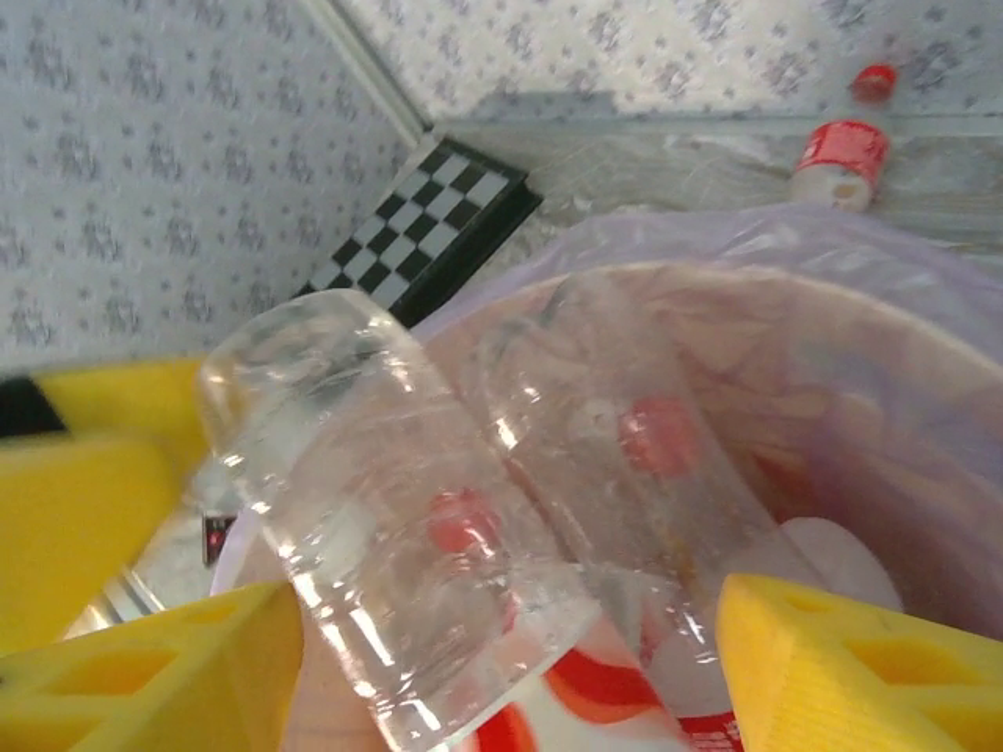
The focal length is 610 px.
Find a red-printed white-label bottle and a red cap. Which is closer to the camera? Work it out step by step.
Red-printed white-label bottle: at (837, 173), depth ≈ 47.0 cm
Red cap: at (872, 86), depth ≈ 51.7 cm
Comparison: 47.0 < 51.7
Closer: red-printed white-label bottle
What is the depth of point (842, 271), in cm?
16.0
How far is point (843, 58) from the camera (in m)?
0.531
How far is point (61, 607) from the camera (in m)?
0.088
